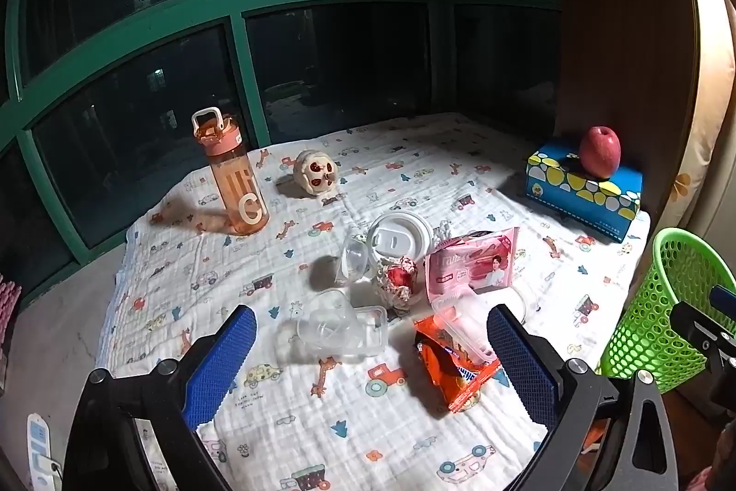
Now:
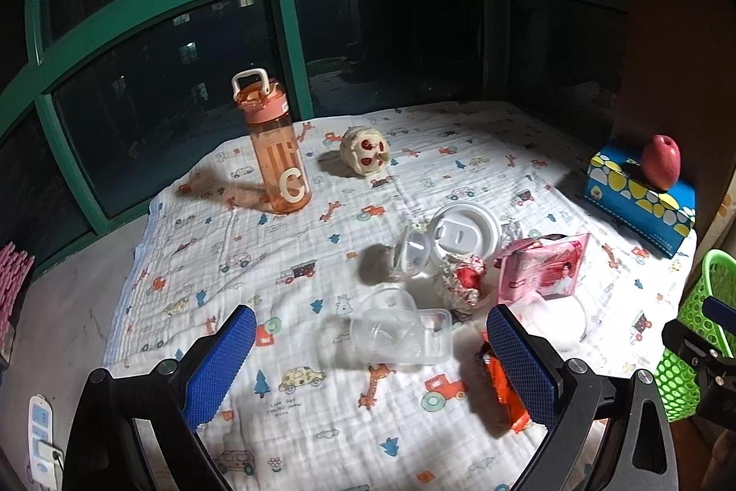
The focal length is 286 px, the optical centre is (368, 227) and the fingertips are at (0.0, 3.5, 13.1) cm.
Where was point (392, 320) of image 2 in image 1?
[336, 319]
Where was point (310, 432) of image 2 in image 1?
[271, 420]
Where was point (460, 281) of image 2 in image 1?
[391, 280]
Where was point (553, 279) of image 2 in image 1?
[484, 272]
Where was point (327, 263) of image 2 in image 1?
[282, 275]
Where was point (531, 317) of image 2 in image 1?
[464, 310]
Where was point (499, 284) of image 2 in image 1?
[426, 280]
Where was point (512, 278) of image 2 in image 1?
[438, 274]
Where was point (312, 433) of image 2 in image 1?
[273, 420]
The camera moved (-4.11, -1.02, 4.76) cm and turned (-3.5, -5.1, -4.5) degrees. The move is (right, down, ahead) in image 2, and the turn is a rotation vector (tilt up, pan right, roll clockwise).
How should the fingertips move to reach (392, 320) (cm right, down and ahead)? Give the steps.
Match in image 1: (336, 319)
Lens distortion: too large to triangulate
Depth ≈ 29.3 cm
Right of the camera ≈ 2.5 cm
Down from the camera ≈ 10.0 cm
From the fingertips = (right, down, depth) - fingertips = (2.5, 10.0, 29.3) - (0.0, 3.5, 13.1) = (2.5, 6.5, 16.2) cm
Between the fingers? no
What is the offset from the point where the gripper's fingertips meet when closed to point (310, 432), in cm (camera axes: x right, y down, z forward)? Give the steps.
Match in image 1: (271, 420)
Lens distortion: large, but it mostly cancels out here
With the camera's turn undone = (271, 420) rotated by (3.5, 5.1, 4.5) degrees = (288, 384)
Shift in y = 384 - 432 = -48 px
Pixels from centre = 384 - 227 = 157 px
Depth = (focal length * move down - pixels from centre * move ahead) / shift = (286 * (-1.02) - 157 * 4.76) / (-48) = (-291.72 - 747.32) / (-48) = -1039.04 / (-48) = 21.6 cm
Right of the camera ≈ -5.6 cm
Down from the camera ≈ 19.6 cm
From the fingertips = (right, down, depth) - fingertips = (-5.6, 19.6, 21.6) - (0.0, 3.5, 13.1) = (-5.6, 16.1, 8.5) cm
Between the fingers? no
